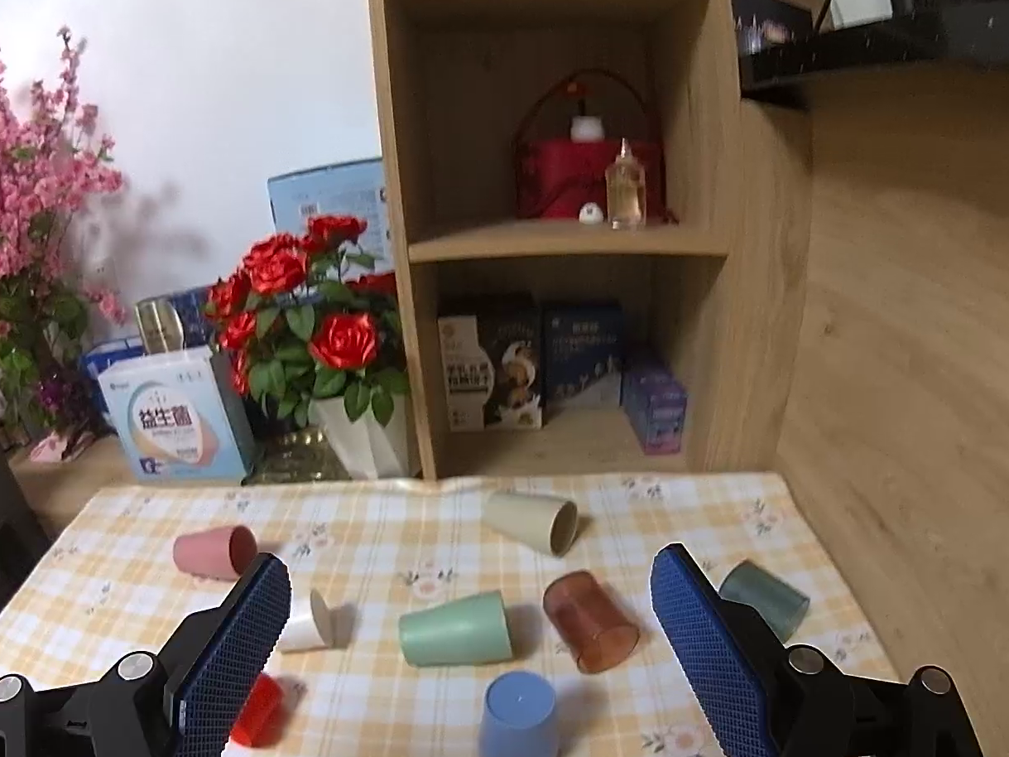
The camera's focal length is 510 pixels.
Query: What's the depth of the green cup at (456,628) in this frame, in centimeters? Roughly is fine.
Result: 46
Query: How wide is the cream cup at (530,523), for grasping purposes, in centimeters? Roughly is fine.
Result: 6
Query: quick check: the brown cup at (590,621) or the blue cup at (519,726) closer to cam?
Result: blue cup
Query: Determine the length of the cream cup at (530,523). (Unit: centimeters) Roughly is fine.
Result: 13
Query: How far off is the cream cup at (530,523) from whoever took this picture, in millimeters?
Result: 595
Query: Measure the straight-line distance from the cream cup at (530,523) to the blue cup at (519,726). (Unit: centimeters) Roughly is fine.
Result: 30
